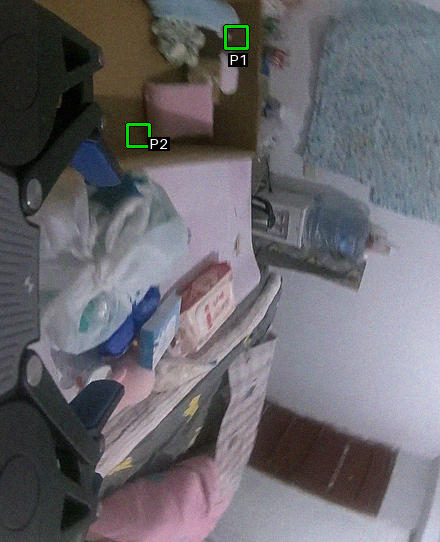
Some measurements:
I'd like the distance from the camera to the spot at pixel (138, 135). 359 mm
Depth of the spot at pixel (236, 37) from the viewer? 367 mm
